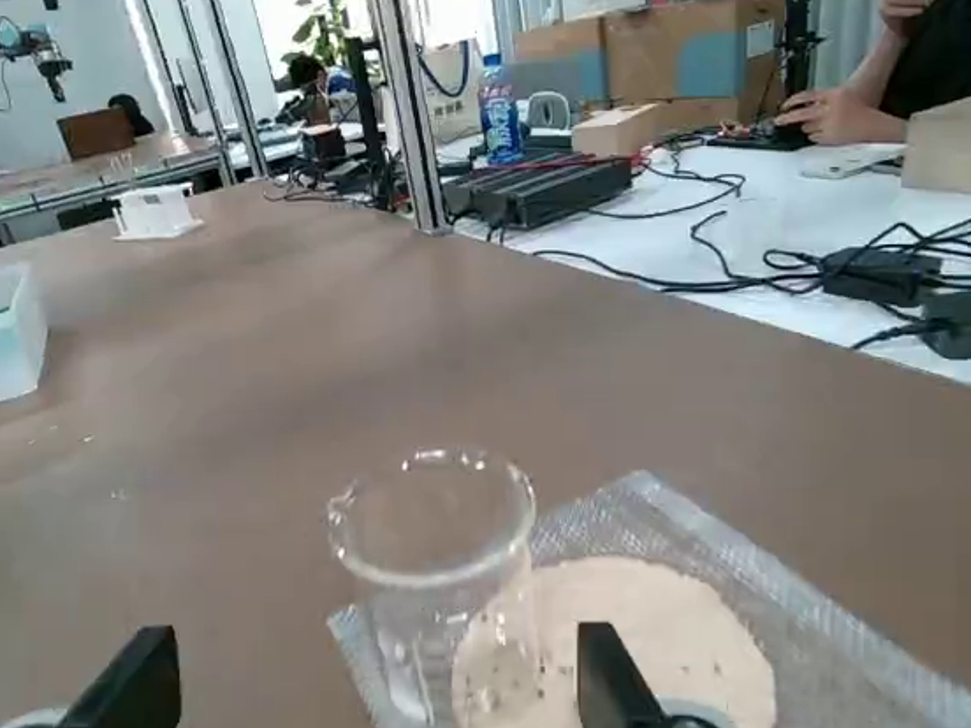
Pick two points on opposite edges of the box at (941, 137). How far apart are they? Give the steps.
Actual size ≈ 9.9 cm
Endpoints: (941, 106), (941, 189)
Size in pixels = 189 − 106 = 83 px
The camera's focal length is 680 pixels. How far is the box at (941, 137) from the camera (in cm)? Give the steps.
Distance = focal length × actual size ÷ size in pixels = 680 × 9.9 ÷ 83 = 81.1 cm
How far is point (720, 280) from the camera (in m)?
0.733
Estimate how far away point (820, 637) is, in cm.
31.7
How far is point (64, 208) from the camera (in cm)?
243.5
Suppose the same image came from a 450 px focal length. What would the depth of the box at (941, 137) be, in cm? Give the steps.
Distance = focal length × actual size ÷ size in pixels = 450 × 9.9 ÷ 83 = 53.7 cm
